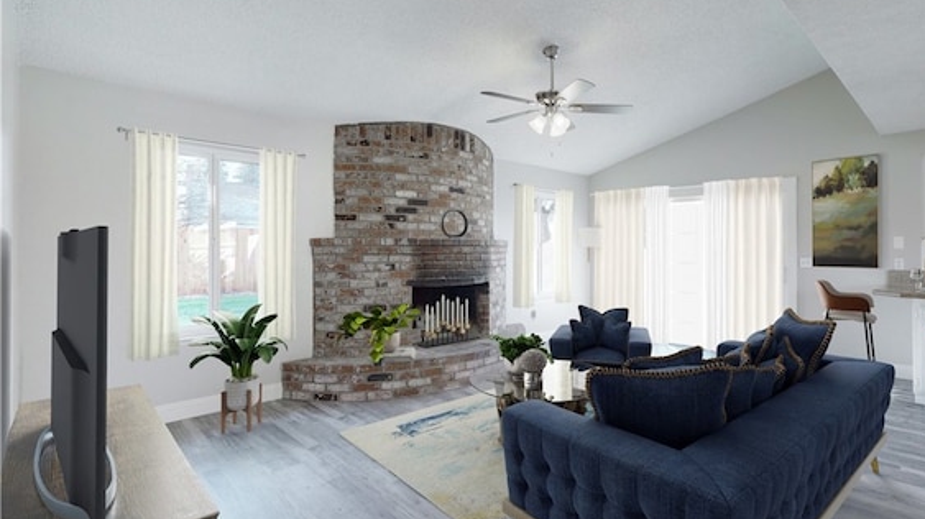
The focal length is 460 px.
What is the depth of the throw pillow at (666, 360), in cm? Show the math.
Edges: (624, 363), (703, 354)
True size ≈ 35.4 cm
Apparent size = √((703 − 624)² + (363 − 354)²) = 80 px
Distance from the camera = focal length × true size ÷ apparent size = 460 × 35.4 ÷ 80 = 203.6 cm
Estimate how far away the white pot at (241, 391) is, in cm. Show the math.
Edges: (224, 391), (259, 391)
True size ≈ 26.4 cm
Apparent size = 259 − 224 = 35 px
Distance from the camera = focal length × true size ÷ apparent size = 460 × 26.4 ÷ 35 = 347.0 cm
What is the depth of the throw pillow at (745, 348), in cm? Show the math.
Edges: (715, 355), (773, 335)
True size ≈ 32.1 cm
Apparent size = √((773 − 715)² + (355 − 335)²) = 61 px
Distance from the camera = focal length × true size ÷ apparent size = 460 × 32.1 ÷ 61 = 242.1 cm
